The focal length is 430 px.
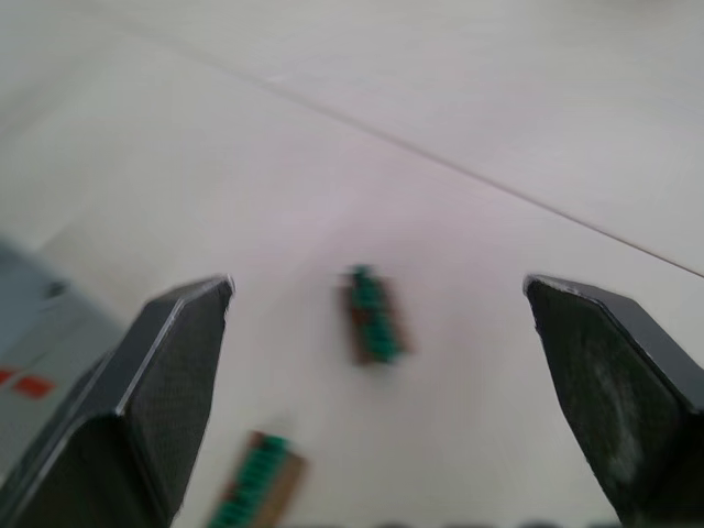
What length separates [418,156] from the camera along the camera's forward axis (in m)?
0.248

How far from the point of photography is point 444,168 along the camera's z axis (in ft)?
0.790

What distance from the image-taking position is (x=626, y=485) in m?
0.067

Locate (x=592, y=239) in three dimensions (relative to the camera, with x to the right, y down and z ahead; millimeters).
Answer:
(114, -10, 204)

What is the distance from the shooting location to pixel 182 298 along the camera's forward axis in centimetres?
7.5

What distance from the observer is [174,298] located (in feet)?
0.247

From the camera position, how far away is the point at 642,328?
0.066m

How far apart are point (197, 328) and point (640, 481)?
0.246ft

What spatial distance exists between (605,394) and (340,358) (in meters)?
0.120

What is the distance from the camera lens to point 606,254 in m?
0.198

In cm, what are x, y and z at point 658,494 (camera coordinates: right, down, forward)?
(4.3, 3.3, 6.1)

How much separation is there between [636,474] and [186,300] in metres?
0.076

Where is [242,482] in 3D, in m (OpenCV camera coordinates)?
(-0.039, 0.080, 0.156)

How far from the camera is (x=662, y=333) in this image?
0.216ft

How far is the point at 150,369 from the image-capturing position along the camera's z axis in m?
0.061
